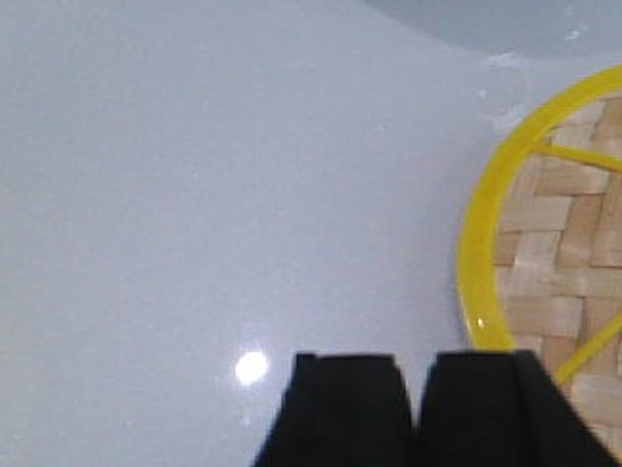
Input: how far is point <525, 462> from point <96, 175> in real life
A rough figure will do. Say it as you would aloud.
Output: Sixteen inches.
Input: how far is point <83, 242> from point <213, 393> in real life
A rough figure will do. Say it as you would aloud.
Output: Four inches.
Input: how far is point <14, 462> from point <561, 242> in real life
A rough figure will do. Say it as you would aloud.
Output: Nine inches.
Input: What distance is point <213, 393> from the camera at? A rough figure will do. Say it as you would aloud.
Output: Fifteen inches.
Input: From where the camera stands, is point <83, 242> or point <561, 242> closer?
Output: Point <561, 242>.
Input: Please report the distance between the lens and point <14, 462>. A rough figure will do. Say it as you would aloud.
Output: Fifteen inches.
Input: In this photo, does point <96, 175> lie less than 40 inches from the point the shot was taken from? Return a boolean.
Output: True
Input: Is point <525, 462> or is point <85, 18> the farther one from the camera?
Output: Point <85, 18>.
